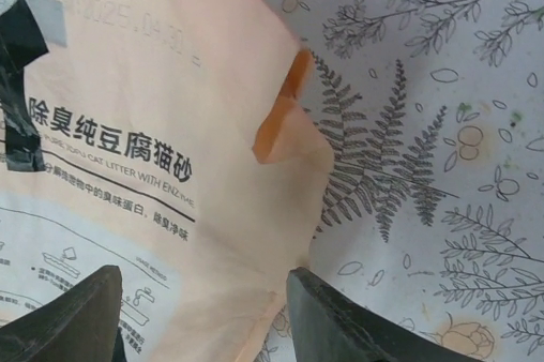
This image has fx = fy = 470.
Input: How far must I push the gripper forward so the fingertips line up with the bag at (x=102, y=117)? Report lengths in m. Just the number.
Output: 0.071
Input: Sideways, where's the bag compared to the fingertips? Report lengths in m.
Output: 0.041 to the left
